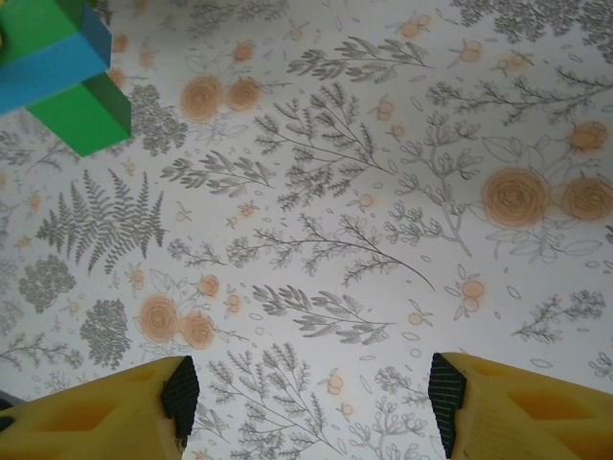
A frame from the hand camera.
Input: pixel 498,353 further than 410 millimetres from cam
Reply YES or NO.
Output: NO.
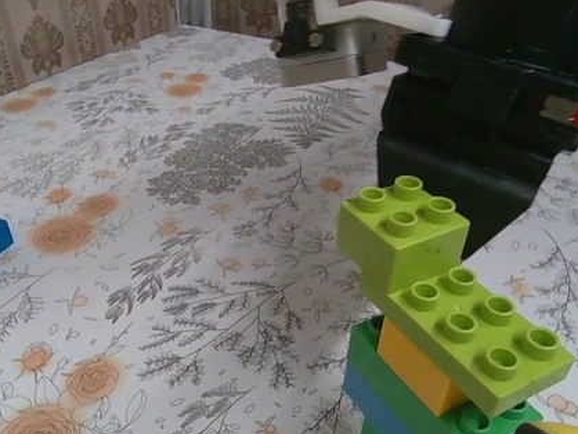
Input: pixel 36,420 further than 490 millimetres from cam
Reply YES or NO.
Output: NO.
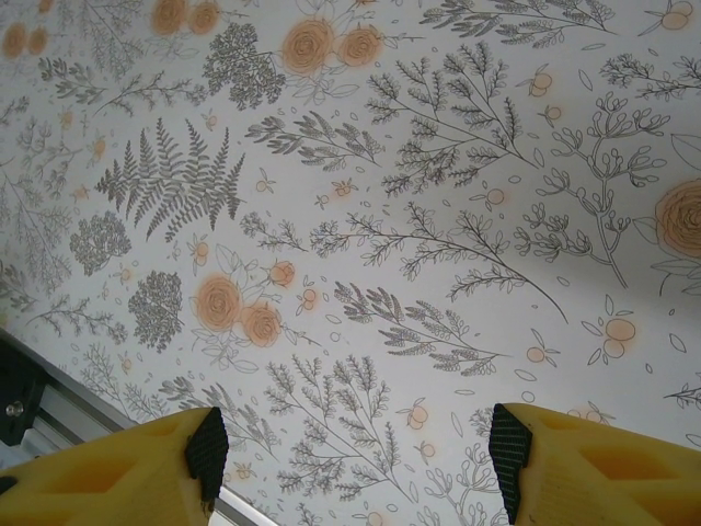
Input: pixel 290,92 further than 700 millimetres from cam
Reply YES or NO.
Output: NO.
